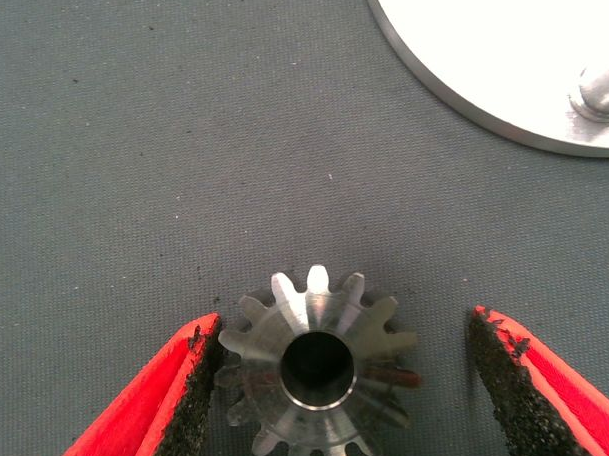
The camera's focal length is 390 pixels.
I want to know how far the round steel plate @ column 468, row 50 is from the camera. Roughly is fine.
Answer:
about 0.10 metres
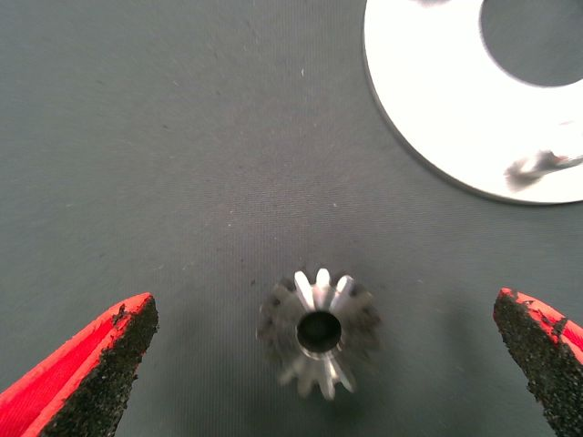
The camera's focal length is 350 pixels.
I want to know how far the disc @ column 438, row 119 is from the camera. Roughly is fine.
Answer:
about 0.14 metres
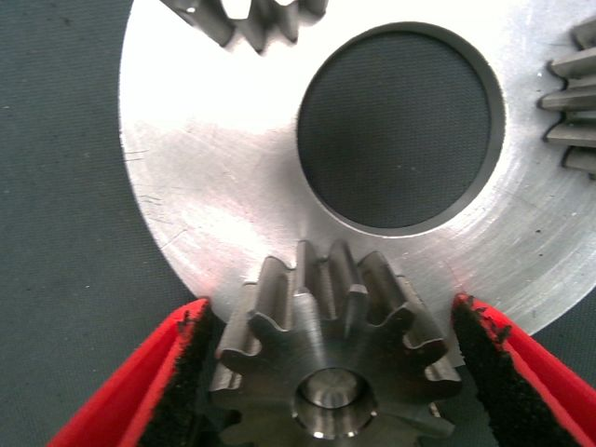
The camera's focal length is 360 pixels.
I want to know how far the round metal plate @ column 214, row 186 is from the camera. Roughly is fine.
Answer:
about 0.09 metres
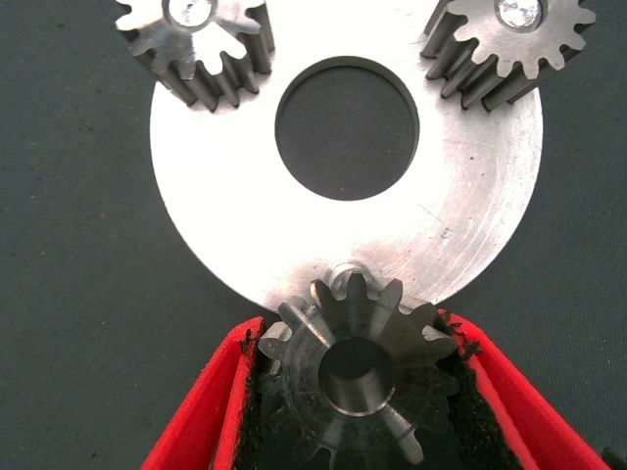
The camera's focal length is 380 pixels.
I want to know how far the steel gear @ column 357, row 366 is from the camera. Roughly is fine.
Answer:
about 0.08 metres
